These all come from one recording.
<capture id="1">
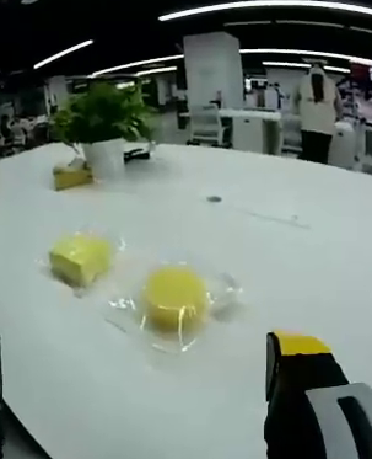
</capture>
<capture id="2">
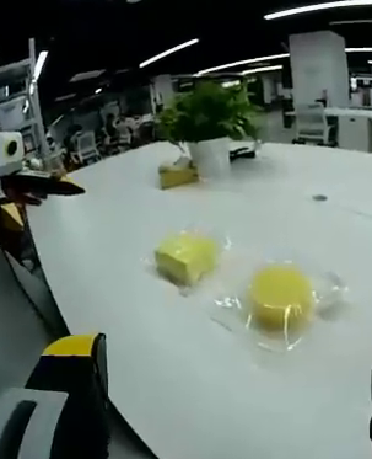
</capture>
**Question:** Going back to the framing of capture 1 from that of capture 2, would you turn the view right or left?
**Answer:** Right

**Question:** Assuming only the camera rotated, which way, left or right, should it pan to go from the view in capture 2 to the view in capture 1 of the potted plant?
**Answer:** Right

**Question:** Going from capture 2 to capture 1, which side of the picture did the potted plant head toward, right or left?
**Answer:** Left

